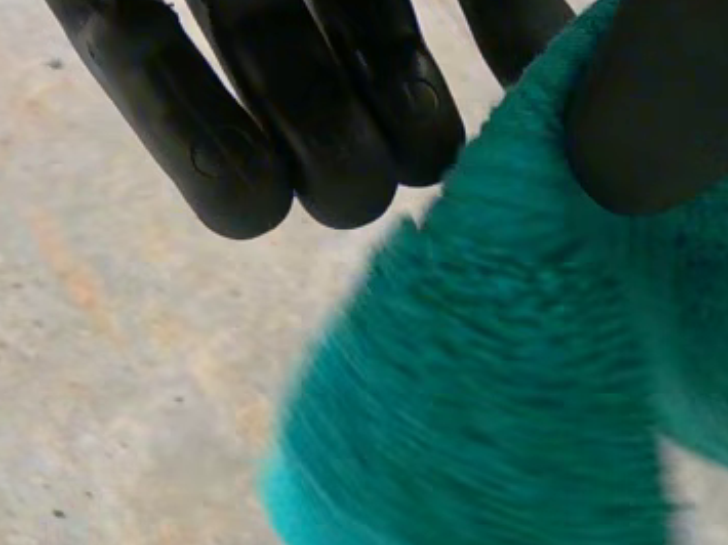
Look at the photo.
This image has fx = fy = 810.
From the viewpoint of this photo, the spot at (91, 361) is 583 millimetres away.
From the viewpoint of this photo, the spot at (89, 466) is 574 millimetres away.
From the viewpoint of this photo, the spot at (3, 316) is 589 millimetres away.
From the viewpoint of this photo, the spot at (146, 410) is 577 millimetres away.
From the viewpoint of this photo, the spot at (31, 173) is 600 millimetres away.
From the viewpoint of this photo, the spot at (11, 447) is 578 millimetres away.
